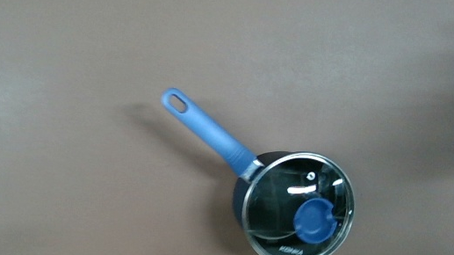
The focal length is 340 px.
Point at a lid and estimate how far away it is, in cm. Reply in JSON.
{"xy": [298, 212], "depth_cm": 46.0}
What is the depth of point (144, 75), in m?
0.53
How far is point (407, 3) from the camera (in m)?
0.56
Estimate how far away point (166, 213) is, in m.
0.57
